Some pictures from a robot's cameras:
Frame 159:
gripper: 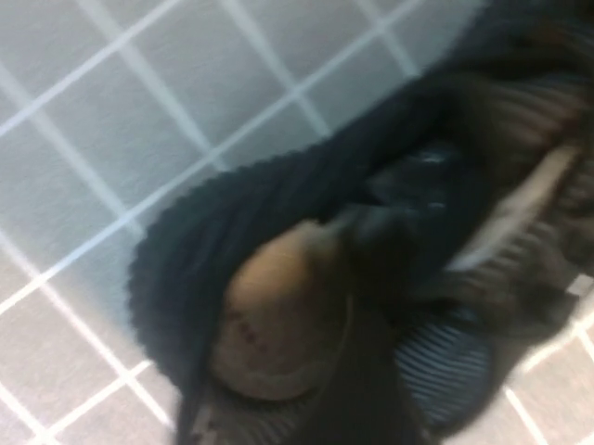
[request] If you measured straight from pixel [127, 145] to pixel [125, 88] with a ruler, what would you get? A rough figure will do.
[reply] ~19mm
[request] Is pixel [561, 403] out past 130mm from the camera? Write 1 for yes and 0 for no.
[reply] 1
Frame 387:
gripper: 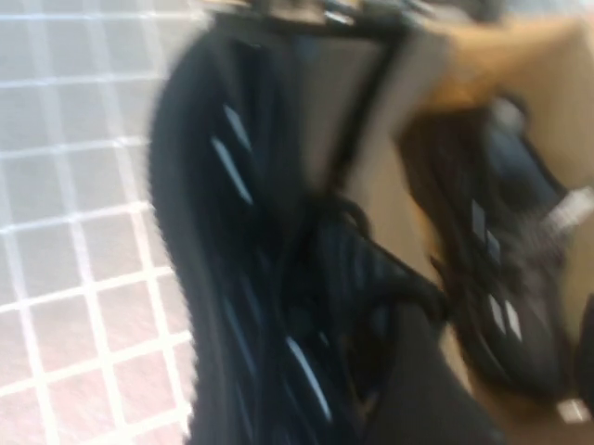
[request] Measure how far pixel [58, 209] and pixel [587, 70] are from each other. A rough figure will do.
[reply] ~389mm
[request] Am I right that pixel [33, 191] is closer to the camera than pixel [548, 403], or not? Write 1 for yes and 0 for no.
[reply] 1
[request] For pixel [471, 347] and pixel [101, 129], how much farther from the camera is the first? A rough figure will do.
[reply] ~62mm
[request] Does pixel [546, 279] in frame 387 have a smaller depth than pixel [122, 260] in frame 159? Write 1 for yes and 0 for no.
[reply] 0
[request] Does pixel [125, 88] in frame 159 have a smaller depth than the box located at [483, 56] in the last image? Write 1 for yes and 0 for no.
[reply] 1
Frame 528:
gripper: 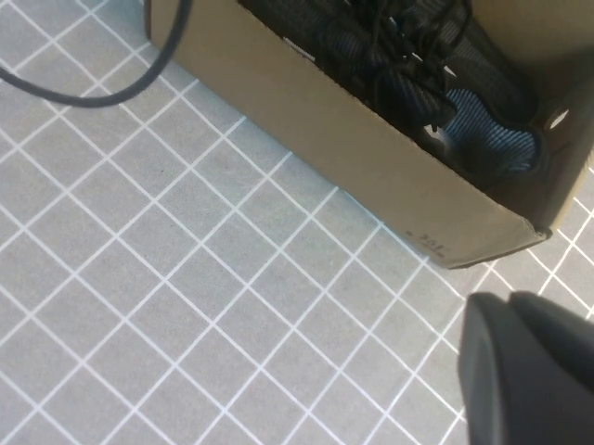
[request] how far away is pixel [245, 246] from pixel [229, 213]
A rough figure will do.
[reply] ~29mm
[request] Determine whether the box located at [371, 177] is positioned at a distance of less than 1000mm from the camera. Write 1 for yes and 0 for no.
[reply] 1
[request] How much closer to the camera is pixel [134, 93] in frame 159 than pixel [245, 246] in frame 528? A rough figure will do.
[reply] 240mm
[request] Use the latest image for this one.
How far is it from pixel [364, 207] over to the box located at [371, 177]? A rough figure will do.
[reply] ~54mm
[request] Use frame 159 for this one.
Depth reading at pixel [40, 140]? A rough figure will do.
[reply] ~194mm
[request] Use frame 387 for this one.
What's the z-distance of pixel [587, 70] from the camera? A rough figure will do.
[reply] ~416mm
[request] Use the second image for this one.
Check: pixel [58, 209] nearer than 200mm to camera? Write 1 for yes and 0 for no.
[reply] 0
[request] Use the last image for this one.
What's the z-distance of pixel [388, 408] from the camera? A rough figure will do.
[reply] ~429mm
